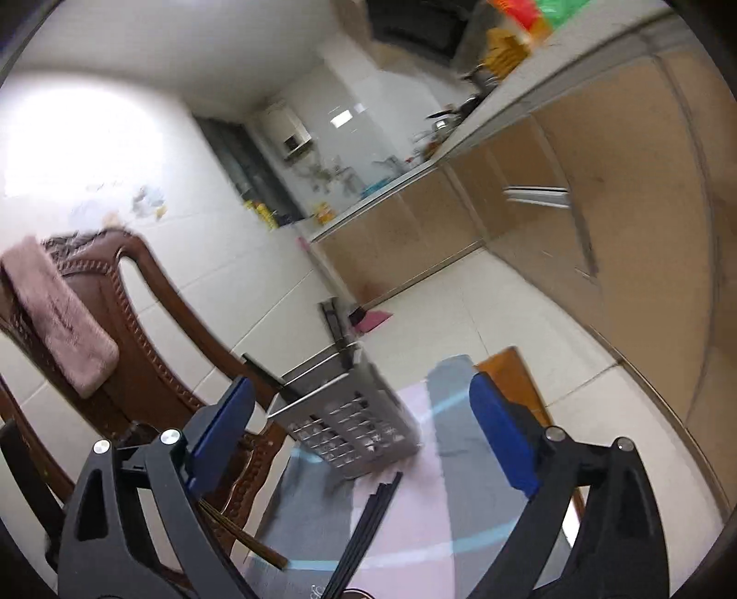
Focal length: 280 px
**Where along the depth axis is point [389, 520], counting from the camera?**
0.253 meters

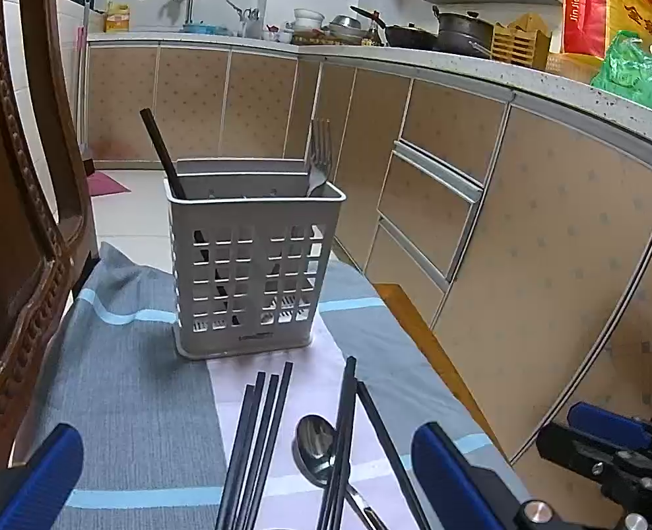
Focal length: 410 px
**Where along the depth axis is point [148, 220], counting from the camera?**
1.528 meters

